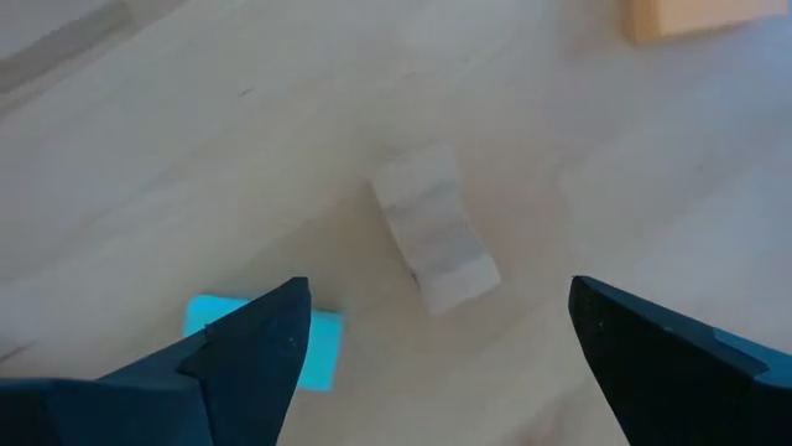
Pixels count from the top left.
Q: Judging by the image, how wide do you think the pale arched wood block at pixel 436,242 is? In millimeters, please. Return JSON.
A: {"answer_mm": 33}
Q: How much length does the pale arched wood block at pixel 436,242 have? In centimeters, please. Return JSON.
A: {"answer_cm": 7.2}
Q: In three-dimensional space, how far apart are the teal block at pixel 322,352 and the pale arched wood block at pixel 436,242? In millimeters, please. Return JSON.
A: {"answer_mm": 67}
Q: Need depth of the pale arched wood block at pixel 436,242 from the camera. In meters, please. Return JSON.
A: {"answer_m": 0.177}
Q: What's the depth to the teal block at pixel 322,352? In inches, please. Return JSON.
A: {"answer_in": 6.5}
